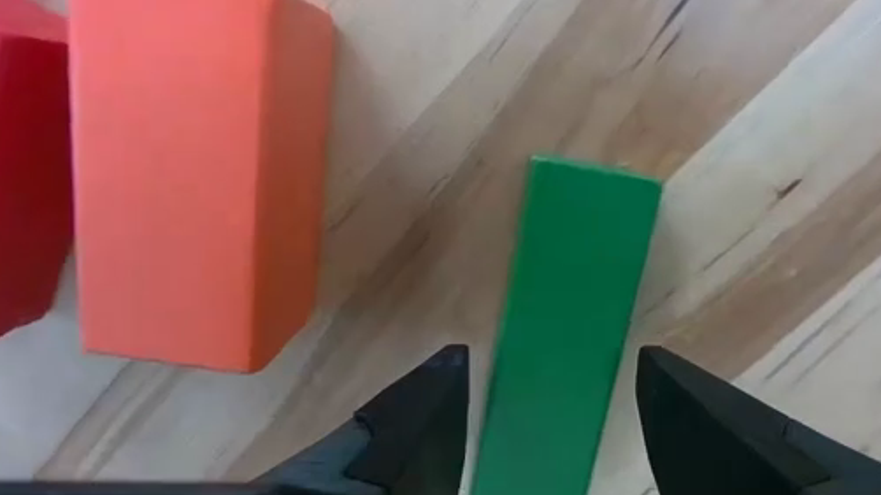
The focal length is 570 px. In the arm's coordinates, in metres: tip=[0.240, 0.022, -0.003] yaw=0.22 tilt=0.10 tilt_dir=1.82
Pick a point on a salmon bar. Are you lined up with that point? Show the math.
Salmon bar: pixel (200, 155)
Spot straight below the gripper: (563, 373)
Gap right in the picture: about -0.053 m
Gap up in the picture: about 0.043 m
Picture right, in the arm's axes = (cos(yaw), sin(yaw)) = (cos(0.22), sin(0.22)) = (0.976, 0.218)
Picture up, in the arm's axes = (-sin(yaw), cos(yaw)) = (-0.218, 0.976)
Move = gap right * picture right + gap up * picture up = -0.053 * (0.976, 0.218) + 0.043 * (-0.218, 0.976) = (-0.061, 0.030) m
New position = tip + move = (0.240, 0.022) + (-0.061, 0.030) = (0.179, 0.052) m
Distance to move = sqrt((-0.061)^2 + 0.030^2) = 0.068 m
Lined up (within 0.02 m)? 0.068 >= 0.02, so no
